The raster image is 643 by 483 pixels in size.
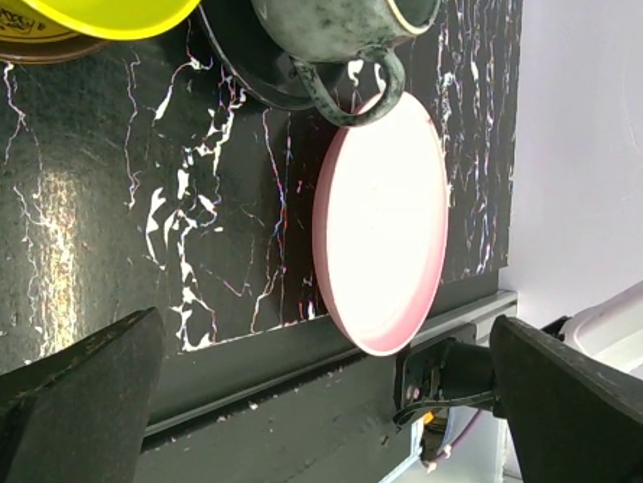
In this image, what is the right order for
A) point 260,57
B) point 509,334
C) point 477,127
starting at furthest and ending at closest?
point 477,127 > point 260,57 > point 509,334

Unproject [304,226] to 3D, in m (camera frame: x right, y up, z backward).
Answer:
(-0.011, 0.010, -0.375)

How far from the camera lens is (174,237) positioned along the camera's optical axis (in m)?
0.283

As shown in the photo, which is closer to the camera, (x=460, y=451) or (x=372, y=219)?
(x=372, y=219)

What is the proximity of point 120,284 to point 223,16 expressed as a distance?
0.141 m

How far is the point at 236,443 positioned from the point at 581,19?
0.731m

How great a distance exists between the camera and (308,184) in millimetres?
375

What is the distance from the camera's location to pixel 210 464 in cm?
31.2

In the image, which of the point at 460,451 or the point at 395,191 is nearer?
the point at 395,191

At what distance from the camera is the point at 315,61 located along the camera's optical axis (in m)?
0.310

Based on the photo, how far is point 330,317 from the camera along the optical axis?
1.372 feet

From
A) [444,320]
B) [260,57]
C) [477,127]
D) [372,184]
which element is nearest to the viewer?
[260,57]

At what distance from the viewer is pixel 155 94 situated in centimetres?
26.8

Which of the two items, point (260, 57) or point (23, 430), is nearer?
point (23, 430)

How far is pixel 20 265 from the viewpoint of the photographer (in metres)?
0.220

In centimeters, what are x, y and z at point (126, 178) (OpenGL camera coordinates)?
(-8.8, 2.8, -25.7)

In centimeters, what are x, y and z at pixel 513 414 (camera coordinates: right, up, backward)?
(4.6, -4.1, -13.1)

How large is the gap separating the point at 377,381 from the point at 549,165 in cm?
48.2

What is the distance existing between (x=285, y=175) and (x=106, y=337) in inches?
9.66

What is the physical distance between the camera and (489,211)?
2.301 ft

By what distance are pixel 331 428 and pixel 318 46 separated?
26.9 cm

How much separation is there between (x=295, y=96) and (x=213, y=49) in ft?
0.220

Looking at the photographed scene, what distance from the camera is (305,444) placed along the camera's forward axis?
38.9 cm
